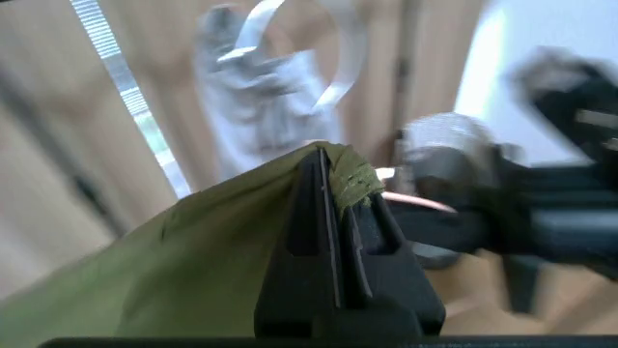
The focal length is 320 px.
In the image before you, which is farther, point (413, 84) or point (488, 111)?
point (488, 111)

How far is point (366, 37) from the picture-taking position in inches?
34.46

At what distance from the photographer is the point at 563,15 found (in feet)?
3.589

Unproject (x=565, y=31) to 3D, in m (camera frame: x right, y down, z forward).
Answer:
(0.924, -0.501, 1.108)

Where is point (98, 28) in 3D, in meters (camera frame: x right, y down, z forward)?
(-0.372, -0.256, 0.555)

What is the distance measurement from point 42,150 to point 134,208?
9.89 inches

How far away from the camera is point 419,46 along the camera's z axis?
1003 mm

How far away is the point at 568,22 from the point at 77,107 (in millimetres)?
1510

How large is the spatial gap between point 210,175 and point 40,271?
0.473 m

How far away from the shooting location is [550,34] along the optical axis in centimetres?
113.9

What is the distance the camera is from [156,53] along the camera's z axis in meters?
0.632

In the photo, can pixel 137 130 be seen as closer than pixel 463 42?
Yes

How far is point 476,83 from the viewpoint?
1.295 meters

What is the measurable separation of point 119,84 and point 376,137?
82.8cm

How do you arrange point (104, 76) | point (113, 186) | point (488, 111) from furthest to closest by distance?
point (488, 111)
point (113, 186)
point (104, 76)

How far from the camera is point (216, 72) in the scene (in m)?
0.449

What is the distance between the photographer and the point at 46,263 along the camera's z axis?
77.1cm

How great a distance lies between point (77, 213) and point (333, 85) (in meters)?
0.736

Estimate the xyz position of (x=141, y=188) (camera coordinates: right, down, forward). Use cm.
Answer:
(-41.4, 4.0, 78.4)

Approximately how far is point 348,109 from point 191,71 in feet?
1.626

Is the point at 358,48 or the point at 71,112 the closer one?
the point at 71,112

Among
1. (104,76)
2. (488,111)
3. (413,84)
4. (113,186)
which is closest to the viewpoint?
(104,76)

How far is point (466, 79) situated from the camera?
1.240 m
